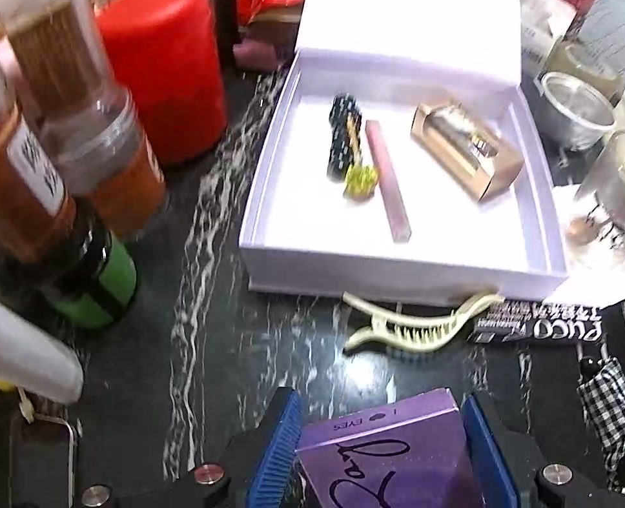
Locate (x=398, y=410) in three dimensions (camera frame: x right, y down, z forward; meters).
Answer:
(0.024, 0.045, 0.106)

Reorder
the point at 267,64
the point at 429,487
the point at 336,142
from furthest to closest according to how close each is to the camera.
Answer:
the point at 267,64 > the point at 336,142 > the point at 429,487

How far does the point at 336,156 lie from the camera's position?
0.323m

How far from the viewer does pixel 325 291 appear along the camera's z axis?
0.911ft

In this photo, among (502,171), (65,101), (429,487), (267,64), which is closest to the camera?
(429,487)

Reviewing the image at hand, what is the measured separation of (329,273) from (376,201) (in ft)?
0.312

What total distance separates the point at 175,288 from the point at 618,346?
36.4cm

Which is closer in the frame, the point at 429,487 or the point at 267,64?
the point at 429,487

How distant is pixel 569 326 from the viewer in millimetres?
245

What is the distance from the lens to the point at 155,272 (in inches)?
11.75

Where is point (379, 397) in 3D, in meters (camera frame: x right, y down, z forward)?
(0.043, 0.095, 0.247)

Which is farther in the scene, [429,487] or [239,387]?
[239,387]

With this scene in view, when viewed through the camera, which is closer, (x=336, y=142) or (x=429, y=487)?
(x=429, y=487)

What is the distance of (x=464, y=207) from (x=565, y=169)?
0.486 feet

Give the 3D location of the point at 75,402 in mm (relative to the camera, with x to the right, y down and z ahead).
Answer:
(-185, 104, 247)

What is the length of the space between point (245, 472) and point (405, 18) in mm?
394

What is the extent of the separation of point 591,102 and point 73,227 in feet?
1.695

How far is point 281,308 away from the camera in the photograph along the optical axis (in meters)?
0.281

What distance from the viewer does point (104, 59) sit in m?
0.217

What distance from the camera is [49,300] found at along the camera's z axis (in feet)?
0.759

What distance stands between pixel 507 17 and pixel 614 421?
389 millimetres

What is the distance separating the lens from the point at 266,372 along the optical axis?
0.846ft

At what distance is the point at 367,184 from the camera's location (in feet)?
1.011
